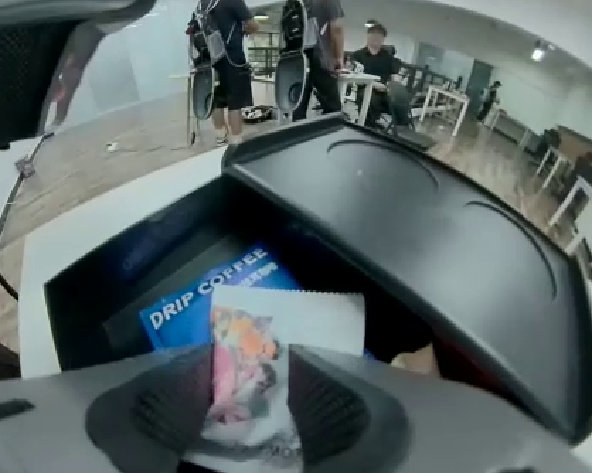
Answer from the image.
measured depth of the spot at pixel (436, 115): 4360 mm
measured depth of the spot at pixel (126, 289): 108 mm
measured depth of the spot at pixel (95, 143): 2026 mm
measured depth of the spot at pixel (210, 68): 1340 mm
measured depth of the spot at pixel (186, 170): 252 mm
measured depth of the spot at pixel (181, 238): 124 mm
